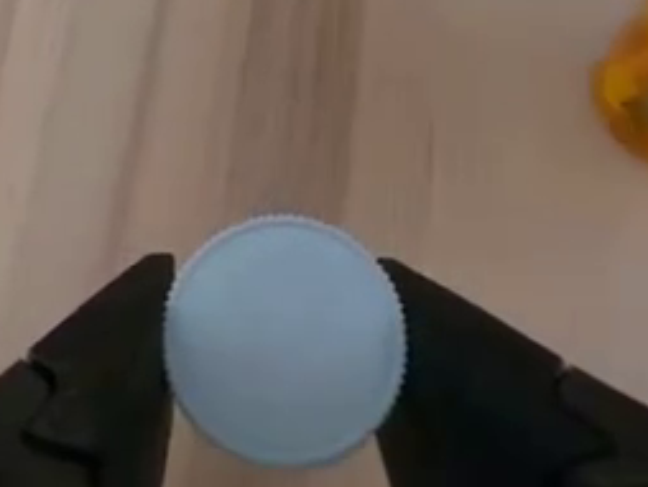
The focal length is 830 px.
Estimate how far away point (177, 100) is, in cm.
20.2
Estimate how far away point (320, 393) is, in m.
0.09
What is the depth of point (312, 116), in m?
0.20
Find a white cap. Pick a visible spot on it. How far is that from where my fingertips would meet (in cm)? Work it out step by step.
Where the fingertips would meet: pixel (284, 306), depth ≈ 11.0 cm
White cap: pixel (284, 335), depth ≈ 9.2 cm
Ahead = object depth - fingertip depth = 9.2 - 11.0 = -1.8 cm
Right of the fingertips ≈ -0.2 cm
Down from the fingertips ≈ 0.0 cm
Distance = √(ahead² + right² + down²) = √((-1.8)² + (-0.2)² + 0.0²) = 1.8 cm
